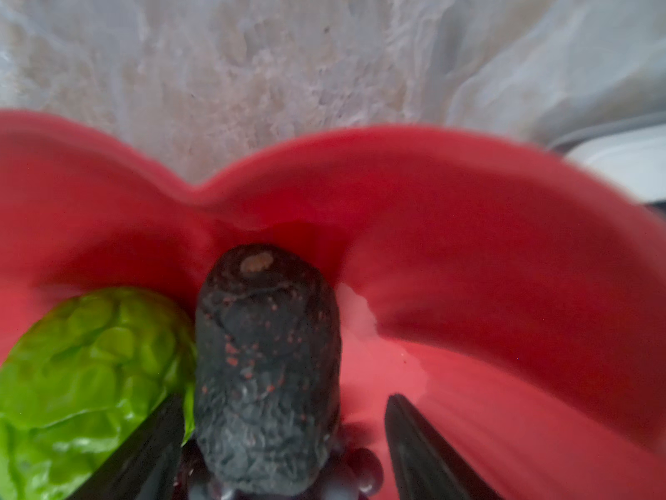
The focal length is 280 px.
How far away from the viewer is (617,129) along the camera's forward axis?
0.073 meters

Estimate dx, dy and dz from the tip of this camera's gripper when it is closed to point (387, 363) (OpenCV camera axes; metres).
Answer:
(0.039, -0.006, 0.032)

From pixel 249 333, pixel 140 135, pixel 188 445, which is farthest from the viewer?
pixel 188 445

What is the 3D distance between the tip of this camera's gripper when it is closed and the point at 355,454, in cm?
7.3

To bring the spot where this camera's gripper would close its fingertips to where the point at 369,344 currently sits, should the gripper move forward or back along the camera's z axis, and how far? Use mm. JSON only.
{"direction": "forward", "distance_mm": 28}

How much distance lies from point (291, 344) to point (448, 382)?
3.04 inches

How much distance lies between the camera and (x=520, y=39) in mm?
72

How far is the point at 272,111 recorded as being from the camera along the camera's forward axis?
3.21 inches

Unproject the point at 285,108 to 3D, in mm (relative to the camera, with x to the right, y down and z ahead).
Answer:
(-14, -39, 81)

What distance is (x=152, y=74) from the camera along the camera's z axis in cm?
7.8

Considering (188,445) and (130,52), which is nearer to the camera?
(130,52)

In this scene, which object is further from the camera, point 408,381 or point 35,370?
point 408,381

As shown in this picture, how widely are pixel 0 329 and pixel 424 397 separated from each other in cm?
17.4

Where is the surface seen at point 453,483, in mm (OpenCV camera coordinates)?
(25, 46, 64)

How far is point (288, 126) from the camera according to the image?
0.083 m

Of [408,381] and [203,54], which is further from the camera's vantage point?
[408,381]

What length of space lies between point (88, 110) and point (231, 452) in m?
0.114

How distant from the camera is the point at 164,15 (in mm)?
71

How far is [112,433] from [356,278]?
0.278 ft

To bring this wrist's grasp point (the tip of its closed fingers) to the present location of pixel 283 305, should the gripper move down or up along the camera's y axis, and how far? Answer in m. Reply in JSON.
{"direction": "up", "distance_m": 0.038}

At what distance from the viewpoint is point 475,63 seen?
7.4cm

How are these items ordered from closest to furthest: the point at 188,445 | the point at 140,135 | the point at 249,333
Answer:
the point at 249,333 < the point at 140,135 < the point at 188,445

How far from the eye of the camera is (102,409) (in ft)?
0.226

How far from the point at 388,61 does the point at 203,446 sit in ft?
0.367

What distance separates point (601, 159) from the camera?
0.234 ft

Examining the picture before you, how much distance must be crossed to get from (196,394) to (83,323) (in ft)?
0.138

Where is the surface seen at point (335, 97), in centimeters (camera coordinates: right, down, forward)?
(0.0, -4.0, 7.9)
